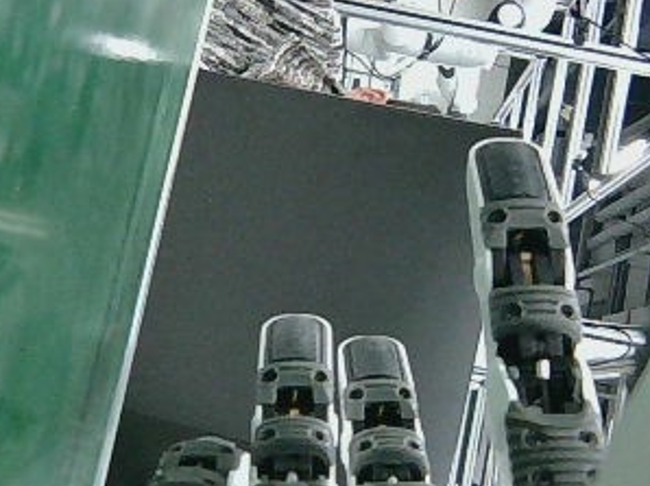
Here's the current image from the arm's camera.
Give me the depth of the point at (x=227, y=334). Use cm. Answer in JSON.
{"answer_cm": 58.2}
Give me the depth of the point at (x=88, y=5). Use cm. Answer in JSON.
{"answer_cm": 13.3}
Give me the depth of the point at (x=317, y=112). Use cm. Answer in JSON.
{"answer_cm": 55.4}
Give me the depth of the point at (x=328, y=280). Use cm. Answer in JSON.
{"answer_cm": 56.7}
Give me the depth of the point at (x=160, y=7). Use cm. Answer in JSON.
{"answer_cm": 19.2}
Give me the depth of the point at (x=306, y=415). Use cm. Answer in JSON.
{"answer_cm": 22.0}
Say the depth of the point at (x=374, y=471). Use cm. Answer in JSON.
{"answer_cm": 21.4}
